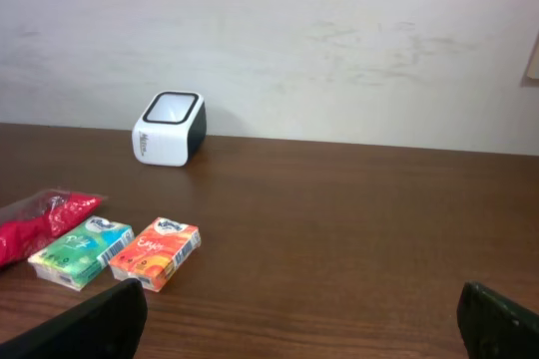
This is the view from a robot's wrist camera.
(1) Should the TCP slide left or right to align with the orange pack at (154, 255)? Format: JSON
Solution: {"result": "left"}
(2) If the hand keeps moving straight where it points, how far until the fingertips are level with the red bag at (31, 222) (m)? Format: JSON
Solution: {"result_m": 0.218}
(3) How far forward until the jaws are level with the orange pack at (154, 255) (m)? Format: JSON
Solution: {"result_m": 0.172}
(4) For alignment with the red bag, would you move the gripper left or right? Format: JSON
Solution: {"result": "left"}
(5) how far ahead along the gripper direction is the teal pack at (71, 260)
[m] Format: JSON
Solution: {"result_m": 0.167}
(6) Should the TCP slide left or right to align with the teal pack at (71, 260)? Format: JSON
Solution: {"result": "left"}
